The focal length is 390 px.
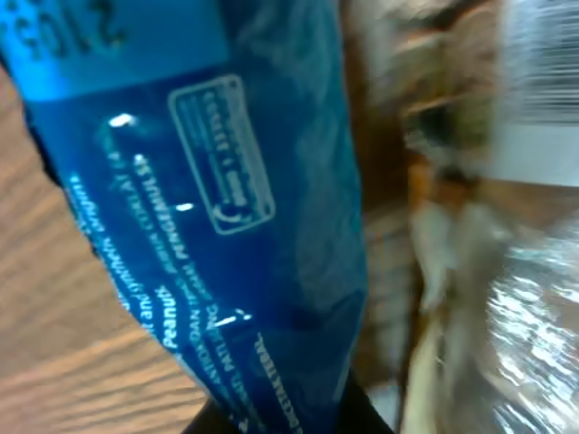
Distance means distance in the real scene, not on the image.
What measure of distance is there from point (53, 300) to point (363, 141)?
0.132 metres

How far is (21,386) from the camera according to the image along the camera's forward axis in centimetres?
16.9

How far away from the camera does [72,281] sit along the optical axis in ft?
0.481

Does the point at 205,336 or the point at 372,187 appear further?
the point at 372,187

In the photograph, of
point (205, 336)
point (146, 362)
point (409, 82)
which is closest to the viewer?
point (205, 336)

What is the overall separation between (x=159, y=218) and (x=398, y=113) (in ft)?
0.250

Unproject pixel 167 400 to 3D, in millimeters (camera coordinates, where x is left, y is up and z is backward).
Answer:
(48, -73, -154)

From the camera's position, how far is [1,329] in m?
0.162

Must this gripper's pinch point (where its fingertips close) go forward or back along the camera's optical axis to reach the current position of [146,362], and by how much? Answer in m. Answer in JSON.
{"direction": "forward", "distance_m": 0.055}

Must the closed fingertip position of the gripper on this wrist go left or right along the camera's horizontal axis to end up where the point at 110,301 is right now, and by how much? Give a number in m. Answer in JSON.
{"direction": "left", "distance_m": 0.066}

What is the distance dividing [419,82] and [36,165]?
0.128 meters

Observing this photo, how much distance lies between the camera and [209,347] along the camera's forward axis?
0.201 feet

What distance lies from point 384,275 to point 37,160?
0.405 ft

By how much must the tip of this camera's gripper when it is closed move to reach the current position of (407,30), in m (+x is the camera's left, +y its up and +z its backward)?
(-0.031, 0.083, -0.006)

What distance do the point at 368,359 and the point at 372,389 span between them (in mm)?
12

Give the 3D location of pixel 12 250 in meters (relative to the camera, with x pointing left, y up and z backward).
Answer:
(0.106, -0.013, -0.148)

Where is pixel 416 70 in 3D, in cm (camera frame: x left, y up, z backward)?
(-3.3, 3.9, -10.2)

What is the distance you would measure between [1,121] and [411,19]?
5.36 inches

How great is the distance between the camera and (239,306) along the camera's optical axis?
6.1 centimetres

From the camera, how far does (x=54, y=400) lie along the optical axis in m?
0.167

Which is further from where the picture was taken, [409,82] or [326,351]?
[409,82]

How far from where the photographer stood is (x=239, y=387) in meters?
0.060

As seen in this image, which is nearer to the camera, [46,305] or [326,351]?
[326,351]

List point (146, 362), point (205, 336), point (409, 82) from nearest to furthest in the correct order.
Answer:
point (205, 336)
point (409, 82)
point (146, 362)

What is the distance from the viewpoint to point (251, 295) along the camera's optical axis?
62mm

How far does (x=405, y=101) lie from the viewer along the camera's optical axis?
0.346ft

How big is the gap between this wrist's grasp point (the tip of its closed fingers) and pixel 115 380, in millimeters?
98
